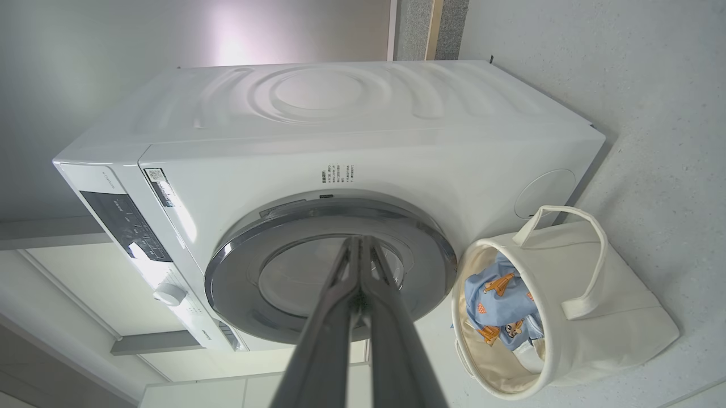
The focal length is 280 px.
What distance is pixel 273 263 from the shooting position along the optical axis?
541 mm

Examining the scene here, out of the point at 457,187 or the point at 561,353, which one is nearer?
the point at 561,353

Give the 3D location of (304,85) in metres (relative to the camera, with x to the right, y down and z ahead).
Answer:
(-0.115, -0.244, 0.577)

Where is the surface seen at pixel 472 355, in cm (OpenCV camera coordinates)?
(23.8, 32.2, 58.7)

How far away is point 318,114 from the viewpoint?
0.472m

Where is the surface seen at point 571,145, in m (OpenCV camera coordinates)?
(0.341, -0.093, 0.443)

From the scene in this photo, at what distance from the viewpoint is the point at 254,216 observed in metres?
0.424

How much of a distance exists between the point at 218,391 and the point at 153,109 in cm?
232.4

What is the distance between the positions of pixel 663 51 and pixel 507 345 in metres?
0.523

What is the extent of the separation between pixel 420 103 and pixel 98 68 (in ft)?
4.192

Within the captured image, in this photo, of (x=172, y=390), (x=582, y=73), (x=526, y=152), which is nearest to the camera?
(x=526, y=152)

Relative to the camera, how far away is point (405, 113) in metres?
0.486

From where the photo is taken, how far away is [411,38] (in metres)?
1.010

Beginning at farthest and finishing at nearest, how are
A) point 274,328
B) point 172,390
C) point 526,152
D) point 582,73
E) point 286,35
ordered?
1. point 172,390
2. point 286,35
3. point 274,328
4. point 582,73
5. point 526,152

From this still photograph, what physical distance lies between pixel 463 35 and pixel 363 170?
2.507 ft

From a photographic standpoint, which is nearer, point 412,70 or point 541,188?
point 541,188

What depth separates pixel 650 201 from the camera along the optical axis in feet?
1.351

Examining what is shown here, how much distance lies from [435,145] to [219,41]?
3.564ft

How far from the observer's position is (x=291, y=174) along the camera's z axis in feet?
1.329

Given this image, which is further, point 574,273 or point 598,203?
point 598,203

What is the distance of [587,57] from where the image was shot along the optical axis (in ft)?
1.642

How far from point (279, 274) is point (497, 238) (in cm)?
43.2

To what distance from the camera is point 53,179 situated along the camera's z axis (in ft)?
3.999
